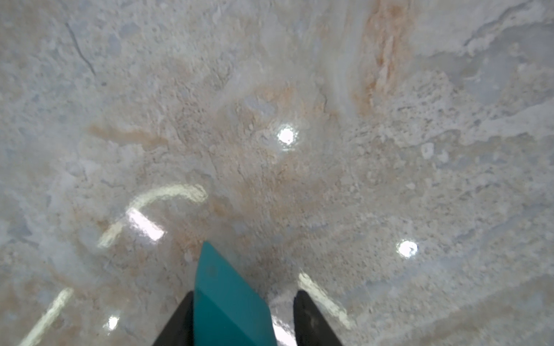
**Length of the straight line joining pixel 418,211 and pixel 402,218, in cm?**
around 0.7 cm

**Length of the straight line joining pixel 455,28 and pixel 516,70, in cm?**
around 3.1 cm

**Length of the straight line joining pixel 252,175 and pixel 308,208, in cm?**
around 2.7 cm

**How far into the scene is pixel 418,211, counting from the camera, in cm?**
around 11.3 cm

